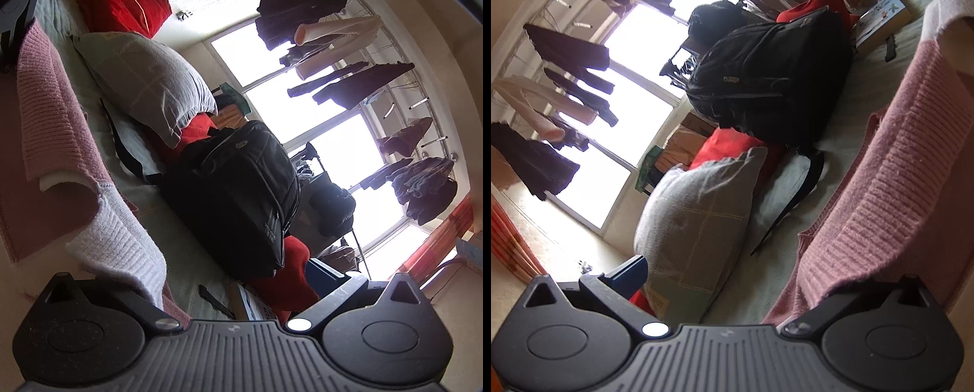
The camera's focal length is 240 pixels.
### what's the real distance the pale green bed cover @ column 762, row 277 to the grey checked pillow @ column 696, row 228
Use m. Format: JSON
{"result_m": 0.181}

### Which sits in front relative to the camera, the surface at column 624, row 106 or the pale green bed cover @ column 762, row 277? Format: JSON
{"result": "pale green bed cover @ column 762, row 277"}

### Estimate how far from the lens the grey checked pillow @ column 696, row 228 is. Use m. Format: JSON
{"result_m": 0.478}

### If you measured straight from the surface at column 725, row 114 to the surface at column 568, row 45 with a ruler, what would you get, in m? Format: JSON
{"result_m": 1.352}

